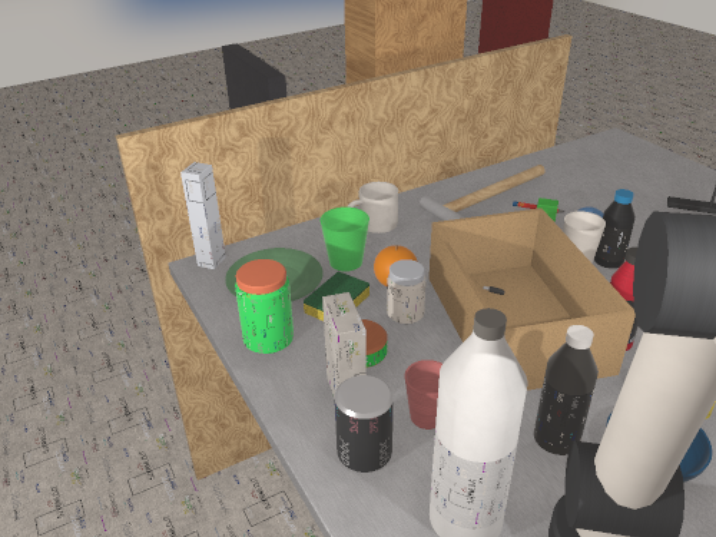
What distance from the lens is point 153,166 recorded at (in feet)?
4.562

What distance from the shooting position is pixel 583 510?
0.697m

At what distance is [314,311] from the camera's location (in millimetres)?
1131

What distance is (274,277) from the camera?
1.010 meters

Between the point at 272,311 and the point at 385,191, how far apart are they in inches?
18.58

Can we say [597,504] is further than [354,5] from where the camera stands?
No

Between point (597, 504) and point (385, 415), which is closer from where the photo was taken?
point (597, 504)

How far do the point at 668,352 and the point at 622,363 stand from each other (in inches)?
21.28

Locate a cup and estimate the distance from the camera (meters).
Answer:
[348, 242], 1.204 meters

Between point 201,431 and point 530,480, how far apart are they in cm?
119.1

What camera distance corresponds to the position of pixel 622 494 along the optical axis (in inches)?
26.64

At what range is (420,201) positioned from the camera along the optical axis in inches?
56.06

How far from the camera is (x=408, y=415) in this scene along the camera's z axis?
0.959 meters

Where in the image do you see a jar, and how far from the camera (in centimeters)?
(264, 305), 100.5 centimeters

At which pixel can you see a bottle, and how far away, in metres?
(616, 231), 1.203 metres

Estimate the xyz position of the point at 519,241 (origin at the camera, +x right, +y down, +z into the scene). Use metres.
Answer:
(0.288, -0.049, 1.216)

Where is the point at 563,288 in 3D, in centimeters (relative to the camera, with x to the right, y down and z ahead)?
(34.3, 3.4, 114.1)

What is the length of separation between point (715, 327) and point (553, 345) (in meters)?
0.482

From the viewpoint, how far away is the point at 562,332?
94.5cm

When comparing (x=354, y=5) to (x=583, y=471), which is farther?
(x=354, y=5)

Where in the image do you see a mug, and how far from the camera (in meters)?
(378,209), 1.329 meters
